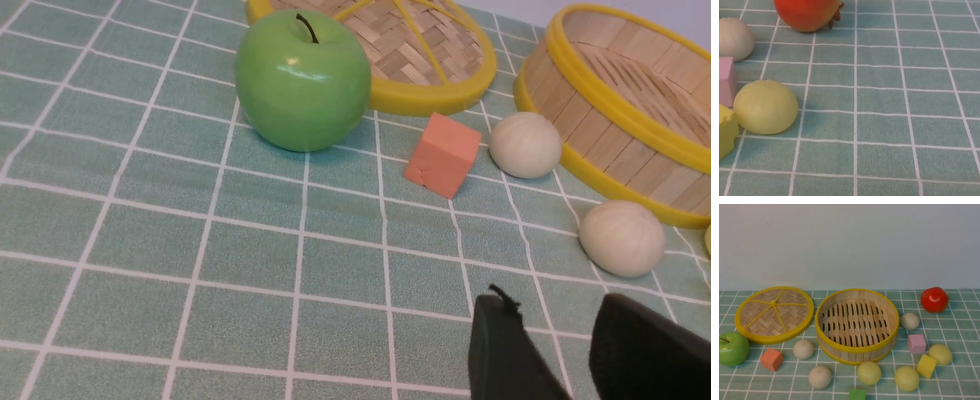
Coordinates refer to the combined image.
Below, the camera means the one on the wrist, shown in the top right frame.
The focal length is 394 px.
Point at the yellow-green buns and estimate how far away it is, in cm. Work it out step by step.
Pixel: (765, 106)
Endpoints: (733, 107), (799, 107)
Size in pixels = 799 - 733 = 66 px
Physical size: about 5.5 cm
Distance = focal length * physical size / size in pixels = 394 * 5.5 / 66 = 32.8 cm
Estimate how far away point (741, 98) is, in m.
0.326
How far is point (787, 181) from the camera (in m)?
0.301
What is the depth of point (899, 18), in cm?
49.2
